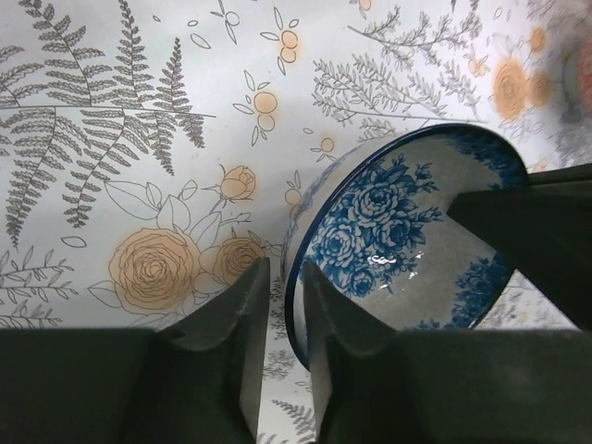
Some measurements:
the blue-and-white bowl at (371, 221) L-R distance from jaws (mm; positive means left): -43
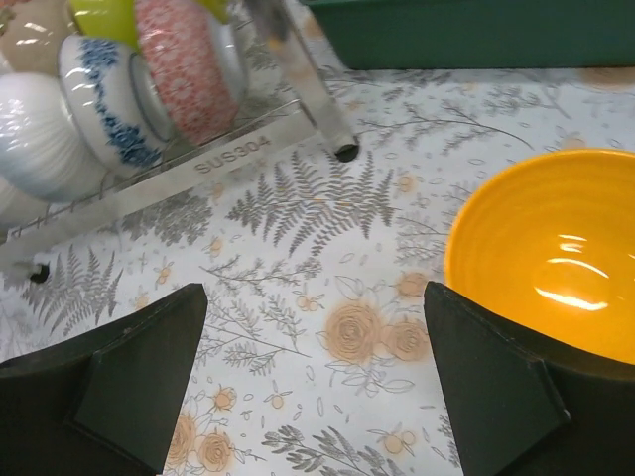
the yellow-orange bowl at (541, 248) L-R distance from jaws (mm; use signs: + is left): -134
